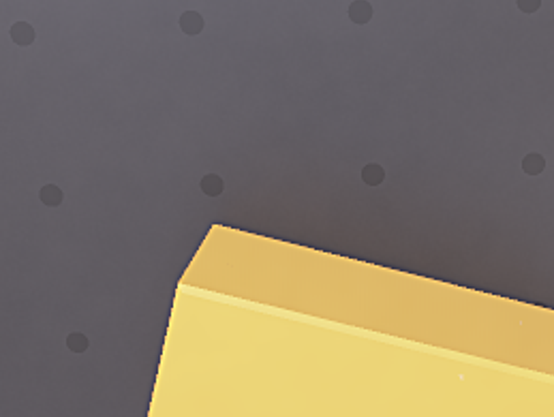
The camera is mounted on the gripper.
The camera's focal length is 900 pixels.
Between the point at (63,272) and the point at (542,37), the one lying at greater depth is the point at (63,272).
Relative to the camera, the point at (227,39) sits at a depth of 0.15 m.
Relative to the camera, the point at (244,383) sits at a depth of 0.14 m.
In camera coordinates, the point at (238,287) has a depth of 0.14 m.
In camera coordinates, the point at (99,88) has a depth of 0.16 m.
